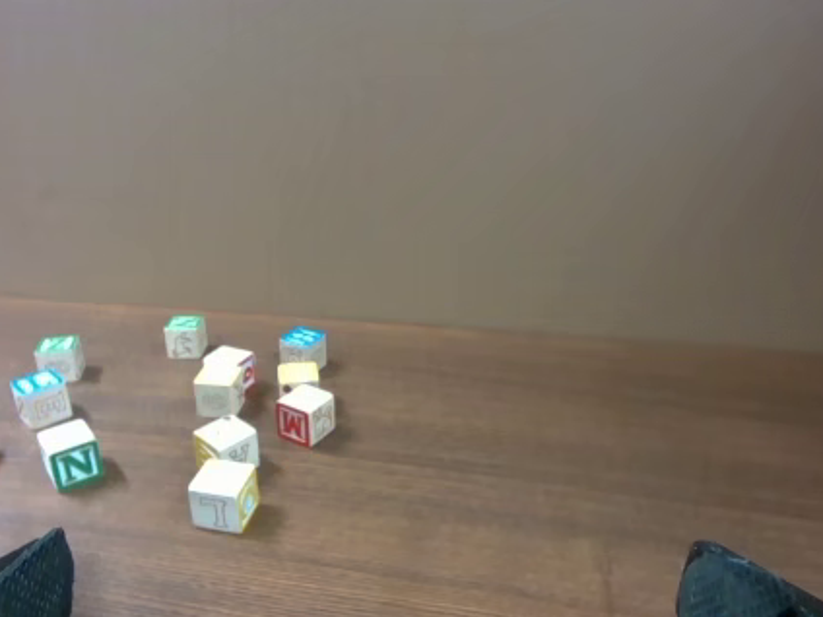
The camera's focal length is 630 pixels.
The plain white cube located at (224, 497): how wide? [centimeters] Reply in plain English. The plain white cube located at (224, 497) measures 4.0 centimeters across.
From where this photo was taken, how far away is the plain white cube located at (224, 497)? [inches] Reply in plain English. Measured from the camera, the plain white cube located at (224, 497) is 14.0 inches away.
